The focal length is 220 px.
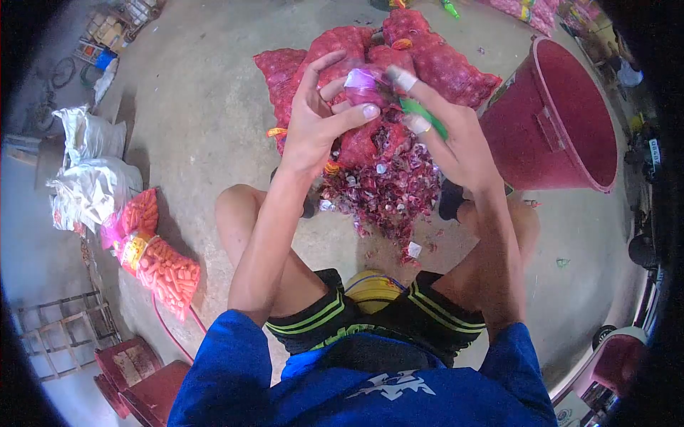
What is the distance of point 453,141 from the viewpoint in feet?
0.65

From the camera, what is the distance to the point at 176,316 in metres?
0.80

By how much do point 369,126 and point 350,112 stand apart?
22.69 inches

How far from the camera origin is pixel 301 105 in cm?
23.7

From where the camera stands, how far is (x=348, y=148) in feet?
2.48

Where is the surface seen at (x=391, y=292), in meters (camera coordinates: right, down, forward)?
(0.148, 0.200, 0.524)

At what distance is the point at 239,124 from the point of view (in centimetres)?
87.4

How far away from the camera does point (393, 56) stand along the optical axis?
0.63 meters

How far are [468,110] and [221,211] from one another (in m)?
0.39

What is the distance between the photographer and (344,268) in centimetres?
83.1

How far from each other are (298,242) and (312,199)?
182 millimetres

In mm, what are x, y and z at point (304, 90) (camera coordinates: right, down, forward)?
(-36, -150, 236)

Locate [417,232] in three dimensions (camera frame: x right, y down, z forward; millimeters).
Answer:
(315, 69, 786)

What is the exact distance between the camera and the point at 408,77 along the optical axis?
0.17 meters

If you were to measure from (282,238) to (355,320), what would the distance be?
11.59 inches

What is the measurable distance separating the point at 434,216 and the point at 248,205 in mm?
677

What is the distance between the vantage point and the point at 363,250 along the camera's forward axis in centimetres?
81.2
